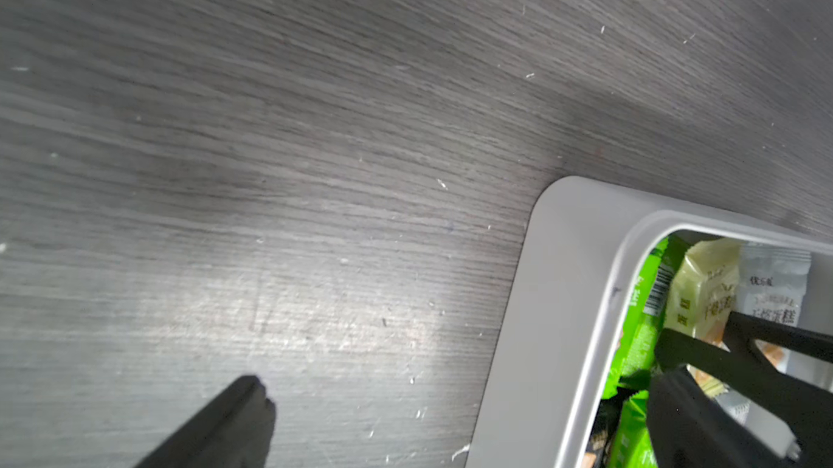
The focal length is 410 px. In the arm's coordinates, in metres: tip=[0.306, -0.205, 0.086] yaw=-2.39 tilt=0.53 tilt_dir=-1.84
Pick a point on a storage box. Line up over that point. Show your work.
Storage box: pixel (596, 223)
Spot straight below the gripper: (363, 277)
Error right in the picture: about 0.081 m
Error up in the picture: about 0.020 m
Picture right, in the arm's axes = (cos(yaw), sin(yaw)) = (cos(-2.39), sin(-2.39)) = (-0.731, -0.683)
Picture up, in the arm's axes = (-sin(yaw), cos(yaw)) = (0.683, -0.731)
Move = error right * picture right + error up * picture up = 0.081 * (-0.731, -0.683) + 0.020 * (0.683, -0.731) = (-0.046, -0.070) m
New position = tip + move = (0.306, -0.205) + (-0.046, -0.070) = (0.260, -0.275) m
Length of the move = sqrt((-0.046)^2 + (-0.070)^2) = 0.084 m
Lined up already (within 0.02 m)? 0.084 >= 0.02, so no
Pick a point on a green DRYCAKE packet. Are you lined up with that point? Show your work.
Green DRYCAKE packet: pixel (637, 327)
Spot straight below the gripper: (363, 277)
Error right in the picture: about 0.119 m
Error up in the picture: about -0.036 m
Picture right, in the arm's axes = (cos(yaw), sin(yaw)) = (cos(-2.39), sin(-2.39)) = (-0.731, -0.683)
Picture up, in the arm's axes = (-sin(yaw), cos(yaw)) = (0.683, -0.731)
Move = error right * picture right + error up * picture up = 0.119 * (-0.731, -0.683) + (-0.036) * (0.683, -0.731) = (-0.112, -0.055) m
New position = tip + move = (0.306, -0.205) + (-0.112, -0.055) = (0.194, -0.260) m
Length of the move = sqrt((-0.112)^2 + (-0.055)^2) = 0.125 m
Lined up (within 0.02 m)? 0.125 >= 0.02, so no
